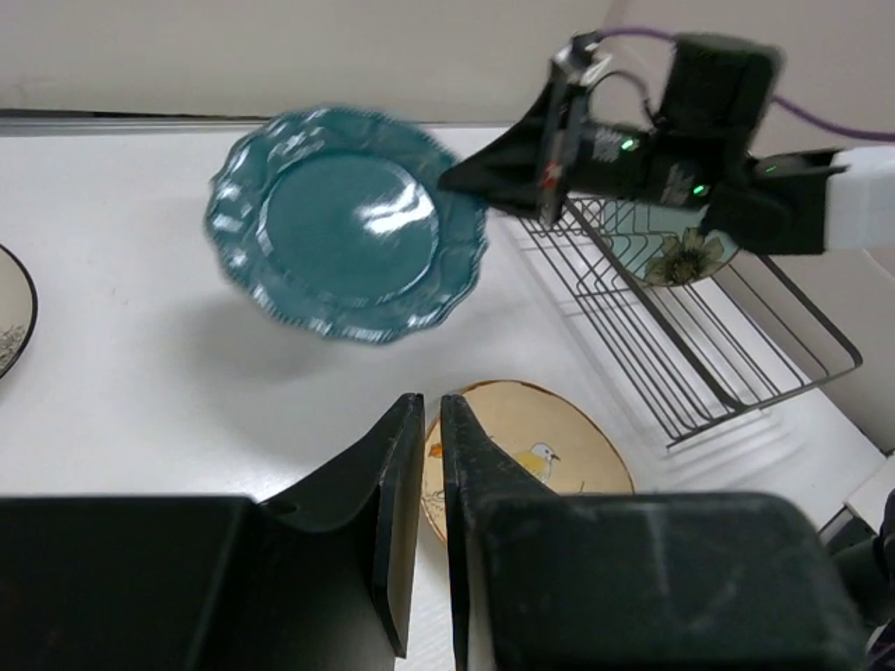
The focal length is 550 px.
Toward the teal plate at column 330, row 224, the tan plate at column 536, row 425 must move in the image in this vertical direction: up.
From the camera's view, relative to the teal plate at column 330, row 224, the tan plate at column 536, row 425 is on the right.
